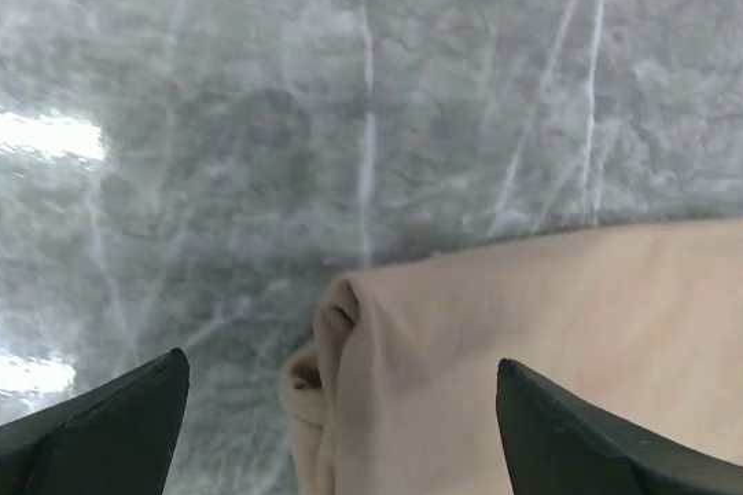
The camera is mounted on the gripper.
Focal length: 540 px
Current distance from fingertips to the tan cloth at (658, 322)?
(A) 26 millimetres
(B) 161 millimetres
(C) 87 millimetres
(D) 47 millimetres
B
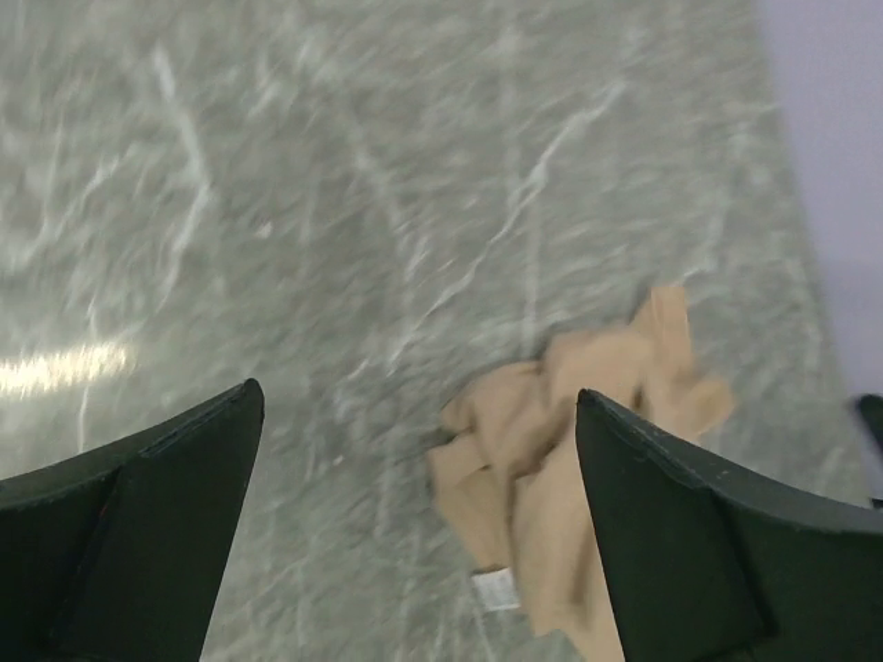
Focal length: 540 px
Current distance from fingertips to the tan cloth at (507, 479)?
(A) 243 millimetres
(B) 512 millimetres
A
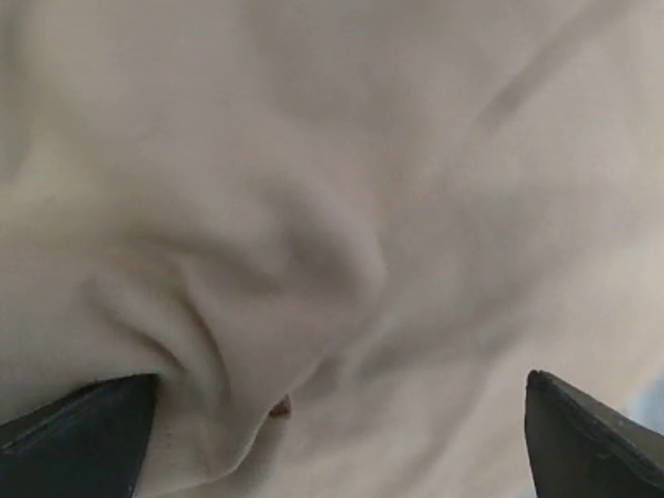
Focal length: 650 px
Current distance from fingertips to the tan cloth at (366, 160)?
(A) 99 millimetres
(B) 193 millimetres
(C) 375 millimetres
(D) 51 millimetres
D
